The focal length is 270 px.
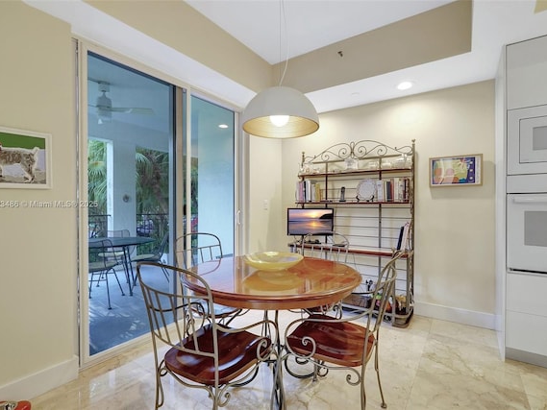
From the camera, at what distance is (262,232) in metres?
3.80

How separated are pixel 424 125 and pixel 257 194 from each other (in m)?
2.15

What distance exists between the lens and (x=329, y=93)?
309 cm

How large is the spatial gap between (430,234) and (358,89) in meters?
1.78

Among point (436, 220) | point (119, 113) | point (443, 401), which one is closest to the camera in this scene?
point (443, 401)

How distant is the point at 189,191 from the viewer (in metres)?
2.92

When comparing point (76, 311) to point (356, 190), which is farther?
point (356, 190)

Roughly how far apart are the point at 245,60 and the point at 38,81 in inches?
74.0

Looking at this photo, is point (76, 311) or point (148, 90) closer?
point (76, 311)

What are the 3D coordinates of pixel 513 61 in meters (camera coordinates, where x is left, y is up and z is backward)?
(-1.83, 1.09, -2.01)

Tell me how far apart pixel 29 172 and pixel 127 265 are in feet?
3.38

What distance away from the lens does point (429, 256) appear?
295cm

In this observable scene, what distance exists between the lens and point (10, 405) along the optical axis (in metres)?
1.60

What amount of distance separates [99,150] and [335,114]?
2704 millimetres

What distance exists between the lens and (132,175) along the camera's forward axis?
2.46m

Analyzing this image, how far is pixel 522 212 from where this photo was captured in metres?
2.02

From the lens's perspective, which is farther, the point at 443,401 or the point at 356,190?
the point at 356,190

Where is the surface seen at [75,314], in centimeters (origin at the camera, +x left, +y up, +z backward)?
(145, -80, -205)

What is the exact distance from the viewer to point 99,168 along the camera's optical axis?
88.0 inches

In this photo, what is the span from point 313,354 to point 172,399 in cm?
99

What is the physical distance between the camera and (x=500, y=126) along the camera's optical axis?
89.5 inches

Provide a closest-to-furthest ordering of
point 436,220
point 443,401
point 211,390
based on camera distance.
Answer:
point 211,390 < point 443,401 < point 436,220

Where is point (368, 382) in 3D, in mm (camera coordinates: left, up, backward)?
(-663, -1233, -1872)
